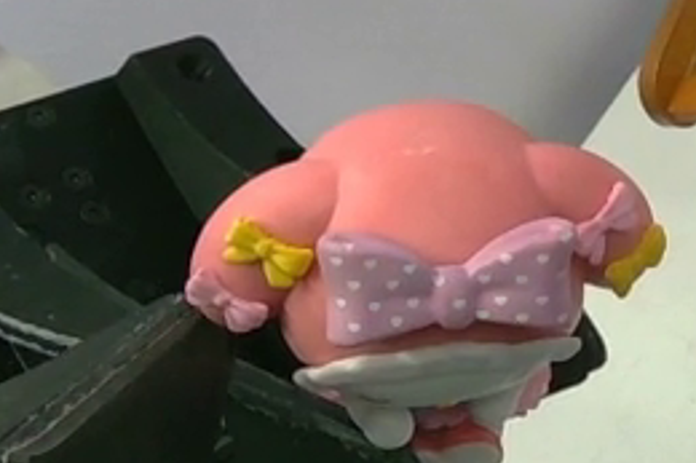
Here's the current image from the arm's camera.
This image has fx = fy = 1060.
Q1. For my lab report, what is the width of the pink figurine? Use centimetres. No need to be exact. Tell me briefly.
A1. 4 centimetres

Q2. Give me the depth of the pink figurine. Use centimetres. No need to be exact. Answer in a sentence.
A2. It's roughly 12 centimetres from the lens.

